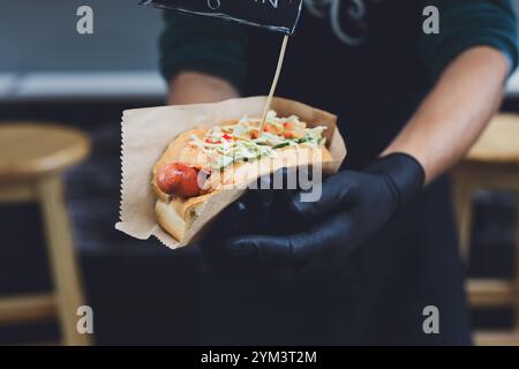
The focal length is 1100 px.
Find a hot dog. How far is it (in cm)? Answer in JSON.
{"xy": [228, 163], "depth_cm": 97.7}
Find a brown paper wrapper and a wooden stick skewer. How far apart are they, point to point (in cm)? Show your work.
Brown paper wrapper: pixel (166, 129), depth ≈ 102.2 cm
Wooden stick skewer: pixel (275, 82), depth ≈ 98.9 cm
Difference in the image plane ≈ 10.8 cm
Depth difference = 102.2 − 98.9 = 3.3 cm
Straight-line distance = √(difference in the image plane² + depth difference²) = √(10.8² + 3.3²) = 11.3 cm
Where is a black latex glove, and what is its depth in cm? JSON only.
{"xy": [337, 213], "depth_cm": 102.5}
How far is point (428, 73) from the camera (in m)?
1.264
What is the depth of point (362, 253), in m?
1.247
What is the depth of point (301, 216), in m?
0.971
